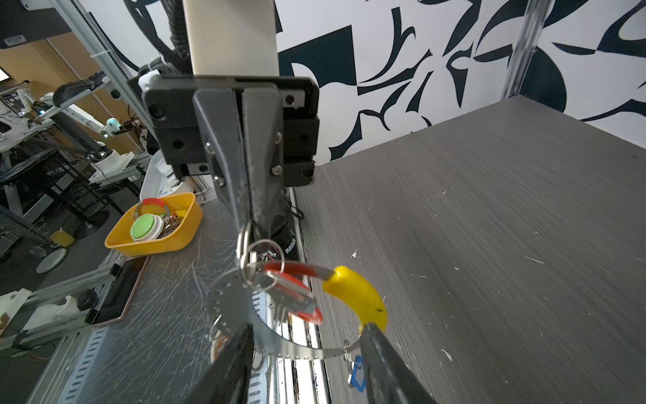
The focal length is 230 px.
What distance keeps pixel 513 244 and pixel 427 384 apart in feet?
0.886

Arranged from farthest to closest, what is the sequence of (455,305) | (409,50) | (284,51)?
(409,50) → (284,51) → (455,305)

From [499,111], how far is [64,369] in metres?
1.201

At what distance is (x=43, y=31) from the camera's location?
0.498 metres

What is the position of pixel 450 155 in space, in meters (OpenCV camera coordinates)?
(0.365, -0.118, 0.580)

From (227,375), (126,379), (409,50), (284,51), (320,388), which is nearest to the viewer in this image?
(227,375)

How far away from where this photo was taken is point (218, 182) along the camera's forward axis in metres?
0.140

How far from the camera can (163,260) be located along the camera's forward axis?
1.953 feet

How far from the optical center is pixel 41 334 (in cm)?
51.7

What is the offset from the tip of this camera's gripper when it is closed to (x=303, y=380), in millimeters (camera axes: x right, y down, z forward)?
(-5, 202, 253)

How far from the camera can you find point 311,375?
349 mm

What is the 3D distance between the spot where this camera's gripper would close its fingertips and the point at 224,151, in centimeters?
8.2

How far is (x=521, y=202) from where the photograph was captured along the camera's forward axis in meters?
0.443

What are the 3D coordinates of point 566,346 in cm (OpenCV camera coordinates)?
(33.8, 17.3, 29.5)

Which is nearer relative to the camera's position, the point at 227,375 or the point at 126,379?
the point at 227,375

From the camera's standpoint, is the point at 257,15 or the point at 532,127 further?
the point at 532,127

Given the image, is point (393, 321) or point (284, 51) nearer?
point (393, 321)

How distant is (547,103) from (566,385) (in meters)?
0.678

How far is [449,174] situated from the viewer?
53.8 cm

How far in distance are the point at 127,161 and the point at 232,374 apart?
4.273 ft

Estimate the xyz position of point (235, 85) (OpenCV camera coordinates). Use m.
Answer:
(-0.040, -0.061, 0.124)

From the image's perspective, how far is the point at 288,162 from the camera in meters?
0.163

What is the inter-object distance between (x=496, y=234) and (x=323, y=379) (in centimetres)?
38.4

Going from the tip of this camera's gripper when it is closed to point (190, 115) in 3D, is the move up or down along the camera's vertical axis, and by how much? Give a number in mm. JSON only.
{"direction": "up", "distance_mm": 97}

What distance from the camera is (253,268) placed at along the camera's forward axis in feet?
0.299

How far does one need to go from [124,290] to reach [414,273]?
25.97 inches

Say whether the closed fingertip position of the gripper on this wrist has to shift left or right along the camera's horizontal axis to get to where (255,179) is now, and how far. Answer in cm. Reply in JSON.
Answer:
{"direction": "left", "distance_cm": 2.2}
